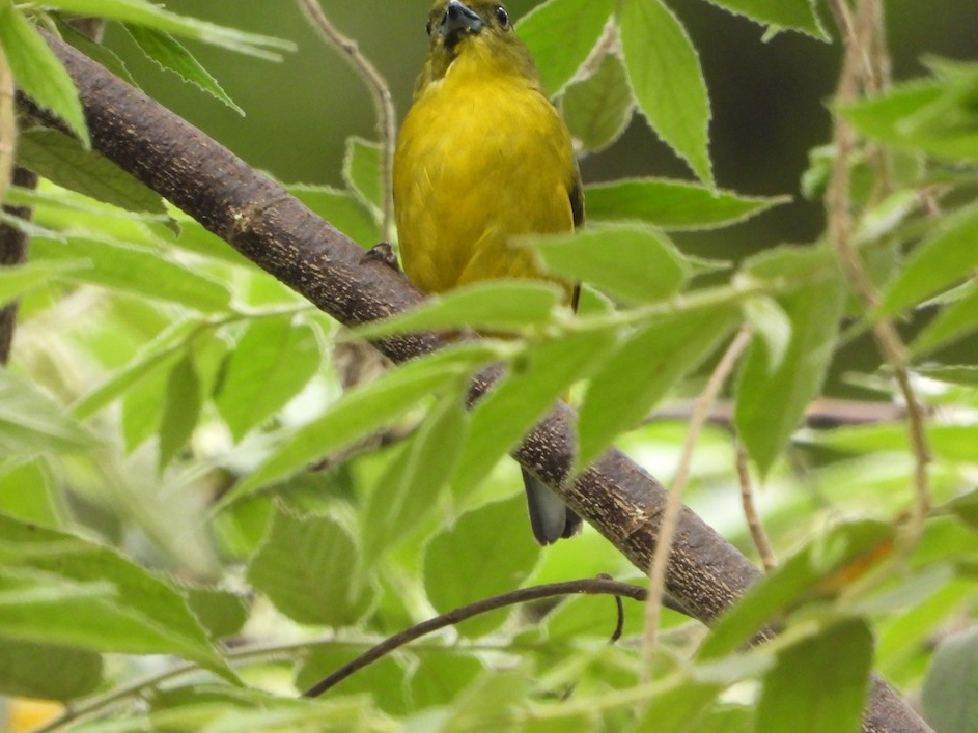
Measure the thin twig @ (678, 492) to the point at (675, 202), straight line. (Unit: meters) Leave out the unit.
0.191
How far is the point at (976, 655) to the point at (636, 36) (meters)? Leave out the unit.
0.187
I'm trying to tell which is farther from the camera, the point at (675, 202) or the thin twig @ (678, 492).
point at (675, 202)
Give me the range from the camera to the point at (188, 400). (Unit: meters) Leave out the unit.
0.670
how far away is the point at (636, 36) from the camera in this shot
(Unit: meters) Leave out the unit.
0.662
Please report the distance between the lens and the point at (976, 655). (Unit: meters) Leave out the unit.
0.663
